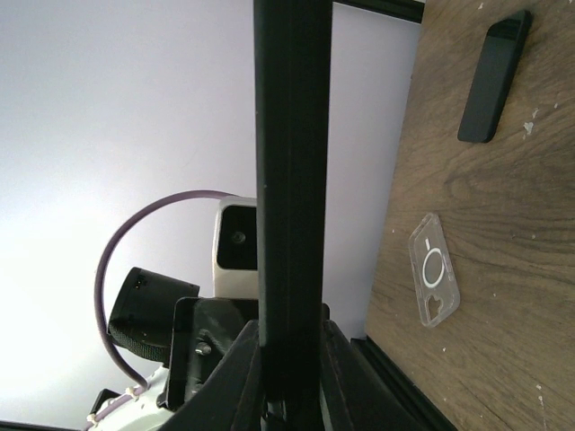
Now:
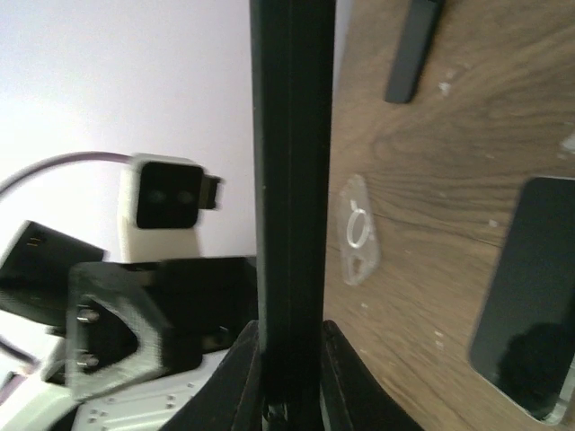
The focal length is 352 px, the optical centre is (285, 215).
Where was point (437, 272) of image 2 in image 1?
[531, 318]
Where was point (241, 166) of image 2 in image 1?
hidden
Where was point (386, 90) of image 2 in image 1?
[460, 128]
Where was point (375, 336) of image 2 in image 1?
[459, 383]
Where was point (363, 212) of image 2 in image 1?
[438, 251]
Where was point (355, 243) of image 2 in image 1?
[432, 284]
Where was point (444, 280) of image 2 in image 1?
[541, 327]
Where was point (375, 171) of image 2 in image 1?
[452, 209]
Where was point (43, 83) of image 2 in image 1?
[137, 132]
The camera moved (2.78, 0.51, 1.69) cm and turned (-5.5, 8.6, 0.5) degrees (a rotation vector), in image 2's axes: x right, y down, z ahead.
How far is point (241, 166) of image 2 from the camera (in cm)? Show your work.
In image 1: hidden, so can't triangulate
Depth by eye ≈ 73.0 cm
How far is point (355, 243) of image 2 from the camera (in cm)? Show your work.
In image 1: (432, 284)
Lens distortion: small
Without the rotation = (432, 284) rotated by (5.5, -8.6, -0.5) degrees = (372, 246)
Shift in x = 372 - 355 = 17 px
Pixels from centre = 372 - 285 = 87 px
Depth = (focal length · move right - pixels from centre · move ahead) / shift = (352 · 2.78 - 87 · 1.69) / 17 = (978.56 - 147.03) / 17 = 831.53 / 17 = 48.9 cm
